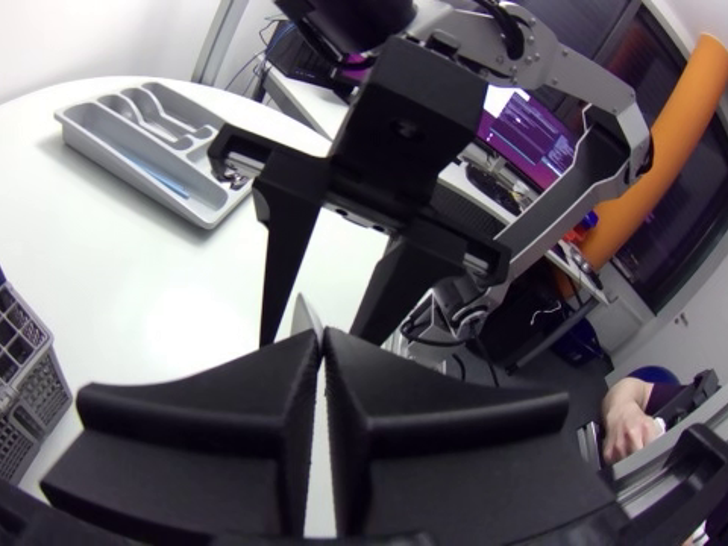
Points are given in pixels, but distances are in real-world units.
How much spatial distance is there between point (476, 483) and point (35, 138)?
2.267 feet

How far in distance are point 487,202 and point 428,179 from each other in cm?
132.9

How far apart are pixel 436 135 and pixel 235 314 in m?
0.34

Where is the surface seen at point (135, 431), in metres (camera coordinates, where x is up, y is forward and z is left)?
(-0.023, 0.036, 0.030)

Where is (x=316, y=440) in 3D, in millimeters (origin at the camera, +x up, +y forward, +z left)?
(-183, 339, 47)

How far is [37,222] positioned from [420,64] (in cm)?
47.3

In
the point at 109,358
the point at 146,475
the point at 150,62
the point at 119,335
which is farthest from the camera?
the point at 150,62

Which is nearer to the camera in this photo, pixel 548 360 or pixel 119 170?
pixel 119 170

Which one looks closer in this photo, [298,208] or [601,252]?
[298,208]

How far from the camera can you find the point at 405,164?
141 mm

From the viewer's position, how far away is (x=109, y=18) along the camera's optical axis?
1.630ft

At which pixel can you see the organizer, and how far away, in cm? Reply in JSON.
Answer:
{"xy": [149, 135], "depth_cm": 43.8}

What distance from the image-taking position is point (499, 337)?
1764 mm

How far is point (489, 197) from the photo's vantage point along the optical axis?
4.672 ft

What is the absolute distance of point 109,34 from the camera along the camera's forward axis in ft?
1.76

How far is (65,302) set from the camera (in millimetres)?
265

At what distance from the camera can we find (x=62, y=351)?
0.24 meters

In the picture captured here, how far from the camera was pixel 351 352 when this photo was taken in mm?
83
